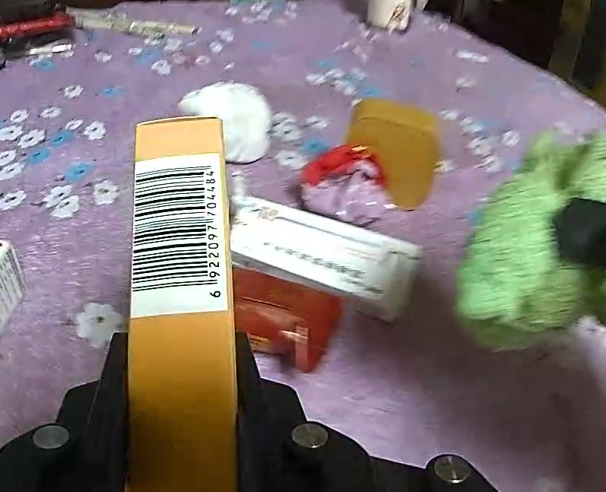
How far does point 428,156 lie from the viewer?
0.953ft

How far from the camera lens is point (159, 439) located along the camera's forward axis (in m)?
0.09

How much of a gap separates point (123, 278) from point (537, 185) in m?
0.20

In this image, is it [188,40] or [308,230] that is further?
[188,40]

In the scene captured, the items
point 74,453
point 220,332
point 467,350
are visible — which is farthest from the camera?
point 467,350

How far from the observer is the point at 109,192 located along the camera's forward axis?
0.934 ft

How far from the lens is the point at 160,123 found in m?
0.12

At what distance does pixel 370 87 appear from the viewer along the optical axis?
0.49 metres

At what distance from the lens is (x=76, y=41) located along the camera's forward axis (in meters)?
0.51

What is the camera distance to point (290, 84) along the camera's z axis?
0.46 m

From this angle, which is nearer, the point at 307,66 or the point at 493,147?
the point at 493,147

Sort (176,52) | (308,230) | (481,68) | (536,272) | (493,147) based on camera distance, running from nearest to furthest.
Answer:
(536,272) → (308,230) → (493,147) → (176,52) → (481,68)

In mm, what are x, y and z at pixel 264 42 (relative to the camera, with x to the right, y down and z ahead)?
(-40, -263, 566)

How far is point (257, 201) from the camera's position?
27.8cm

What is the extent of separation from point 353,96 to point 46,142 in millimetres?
298

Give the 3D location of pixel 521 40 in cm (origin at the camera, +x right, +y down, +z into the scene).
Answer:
(148.6, -124.3, 256.7)

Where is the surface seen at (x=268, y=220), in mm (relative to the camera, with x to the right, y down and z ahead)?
(-19, -15, 267)

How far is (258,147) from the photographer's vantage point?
0.33 metres

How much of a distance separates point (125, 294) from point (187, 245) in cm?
13.8

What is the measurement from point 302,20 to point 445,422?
0.64m

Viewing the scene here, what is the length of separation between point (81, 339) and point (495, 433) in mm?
204

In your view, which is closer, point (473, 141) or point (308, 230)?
point (308, 230)

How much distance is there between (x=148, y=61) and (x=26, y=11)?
0.20 m
